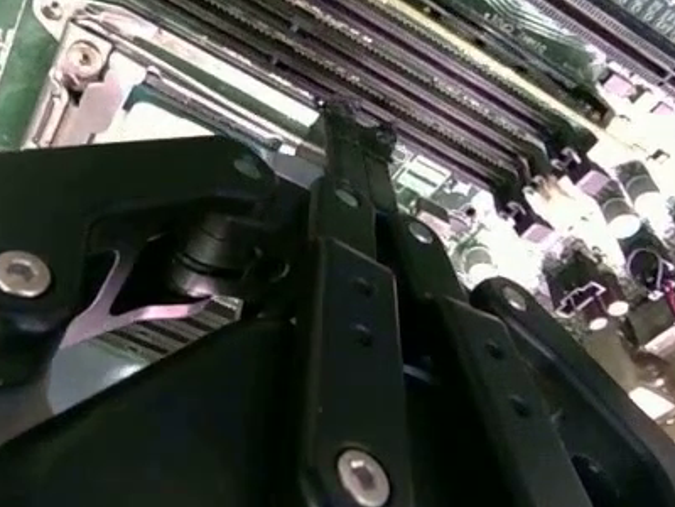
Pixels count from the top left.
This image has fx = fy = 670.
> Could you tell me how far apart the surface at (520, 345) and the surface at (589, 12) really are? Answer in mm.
79 mm
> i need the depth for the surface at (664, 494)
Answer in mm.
90 mm
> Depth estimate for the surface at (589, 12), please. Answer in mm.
145 mm
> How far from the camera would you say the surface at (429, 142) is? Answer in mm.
176 mm
